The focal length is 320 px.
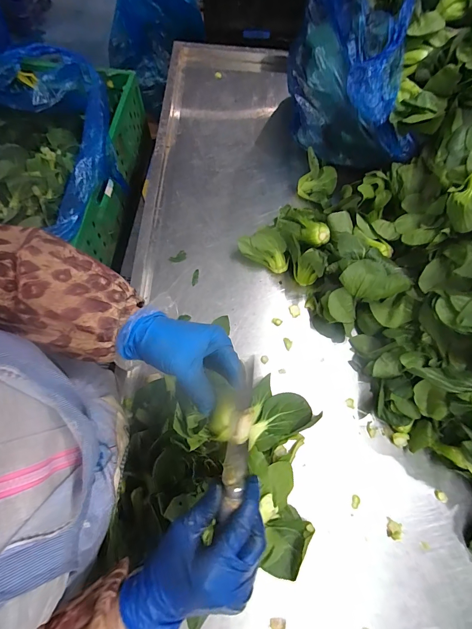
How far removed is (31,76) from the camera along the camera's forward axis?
76.9cm

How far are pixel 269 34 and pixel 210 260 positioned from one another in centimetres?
114.5

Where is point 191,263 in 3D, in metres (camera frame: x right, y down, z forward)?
(-0.077, -0.088, 0.556)

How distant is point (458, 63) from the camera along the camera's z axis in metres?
0.416

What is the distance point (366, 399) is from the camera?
493 mm

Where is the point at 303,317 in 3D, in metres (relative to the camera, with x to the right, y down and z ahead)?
(0.111, 0.005, 0.534)

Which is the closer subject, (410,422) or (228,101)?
(410,422)

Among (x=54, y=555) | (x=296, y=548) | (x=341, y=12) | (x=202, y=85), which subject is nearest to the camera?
(x=54, y=555)

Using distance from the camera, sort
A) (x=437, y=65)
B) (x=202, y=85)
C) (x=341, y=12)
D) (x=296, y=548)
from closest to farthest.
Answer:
1. (x=296, y=548)
2. (x=437, y=65)
3. (x=341, y=12)
4. (x=202, y=85)

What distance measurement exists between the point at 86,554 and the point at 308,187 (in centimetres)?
61.7

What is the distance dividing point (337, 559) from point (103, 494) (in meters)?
0.305

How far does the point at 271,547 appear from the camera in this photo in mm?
410

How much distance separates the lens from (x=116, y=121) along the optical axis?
72.4cm

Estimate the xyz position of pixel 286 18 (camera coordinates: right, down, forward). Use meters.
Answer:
(0.182, -1.056, 1.156)

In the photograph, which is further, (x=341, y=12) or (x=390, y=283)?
(x=341, y=12)

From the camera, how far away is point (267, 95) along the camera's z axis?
73.0cm

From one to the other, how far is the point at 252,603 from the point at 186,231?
546 millimetres

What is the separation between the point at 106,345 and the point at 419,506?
0.459 m

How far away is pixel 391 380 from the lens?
0.462m

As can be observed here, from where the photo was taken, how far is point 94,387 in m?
0.400

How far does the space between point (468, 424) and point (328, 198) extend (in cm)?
41.3

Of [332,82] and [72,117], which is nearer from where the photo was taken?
[332,82]

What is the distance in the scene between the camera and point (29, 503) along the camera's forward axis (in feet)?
0.687
